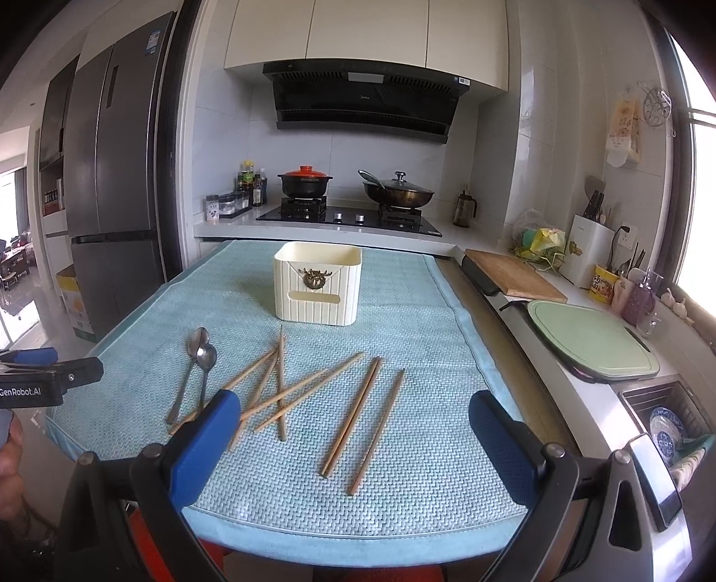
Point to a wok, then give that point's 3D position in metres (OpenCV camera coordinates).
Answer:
(396,190), at (0.160, -0.416, 1.090)

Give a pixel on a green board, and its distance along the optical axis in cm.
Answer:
(588, 339), 42.4 cm

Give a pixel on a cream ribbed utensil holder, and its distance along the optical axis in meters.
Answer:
(318,283), 0.500 meters

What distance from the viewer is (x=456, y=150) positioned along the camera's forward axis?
135.1 centimetres

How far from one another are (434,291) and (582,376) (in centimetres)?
45.8

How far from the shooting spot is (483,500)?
8.93 inches

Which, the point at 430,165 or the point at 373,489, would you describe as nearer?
the point at 373,489

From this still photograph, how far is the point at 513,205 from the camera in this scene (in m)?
0.989

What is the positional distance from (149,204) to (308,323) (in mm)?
939

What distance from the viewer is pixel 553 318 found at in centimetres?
49.2

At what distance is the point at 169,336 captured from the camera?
442 millimetres

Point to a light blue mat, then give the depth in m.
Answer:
[425, 312], 0.611 m

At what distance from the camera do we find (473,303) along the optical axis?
702 mm

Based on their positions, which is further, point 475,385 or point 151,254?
point 151,254

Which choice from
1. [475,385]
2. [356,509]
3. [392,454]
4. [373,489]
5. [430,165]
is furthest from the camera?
[430,165]

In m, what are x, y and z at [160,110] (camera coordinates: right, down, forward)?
(-0.754, -0.722, 0.697)

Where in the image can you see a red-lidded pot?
(304,179)

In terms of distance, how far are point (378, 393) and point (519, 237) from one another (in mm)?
935

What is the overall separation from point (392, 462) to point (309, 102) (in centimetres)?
144.8

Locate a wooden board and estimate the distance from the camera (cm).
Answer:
[516, 274], 70.6 cm

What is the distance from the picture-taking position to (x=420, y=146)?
135.8 cm

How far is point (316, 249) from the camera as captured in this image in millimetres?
601

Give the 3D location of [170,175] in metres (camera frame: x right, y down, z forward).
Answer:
(-0.713, -0.457, 0.820)
